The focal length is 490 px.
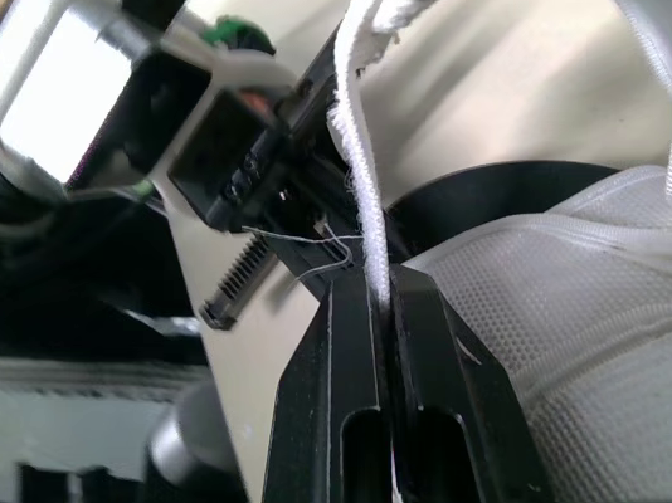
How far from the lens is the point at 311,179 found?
14.8 cm

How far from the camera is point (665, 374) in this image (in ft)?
0.27

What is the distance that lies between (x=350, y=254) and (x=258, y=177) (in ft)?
0.11

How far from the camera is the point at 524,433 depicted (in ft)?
0.20

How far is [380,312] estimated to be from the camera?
77mm

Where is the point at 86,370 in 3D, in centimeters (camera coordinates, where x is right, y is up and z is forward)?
(-34.9, -16.7, 69.2)

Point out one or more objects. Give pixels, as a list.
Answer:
- white strap [360,166]

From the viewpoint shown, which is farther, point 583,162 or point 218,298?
point 218,298

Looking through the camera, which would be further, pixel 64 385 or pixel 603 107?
pixel 64 385

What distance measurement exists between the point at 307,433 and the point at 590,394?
0.06 metres

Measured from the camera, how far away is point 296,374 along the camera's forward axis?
68 millimetres

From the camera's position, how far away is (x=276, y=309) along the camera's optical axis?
0.20 metres

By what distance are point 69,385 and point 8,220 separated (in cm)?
52.9

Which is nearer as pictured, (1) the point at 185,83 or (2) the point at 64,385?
(1) the point at 185,83

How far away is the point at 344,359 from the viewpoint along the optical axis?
0.07 meters

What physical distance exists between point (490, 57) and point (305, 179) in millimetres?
88

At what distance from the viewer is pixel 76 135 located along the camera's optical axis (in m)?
0.10

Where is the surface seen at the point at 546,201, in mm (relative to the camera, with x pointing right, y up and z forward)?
(61, 14, 140)
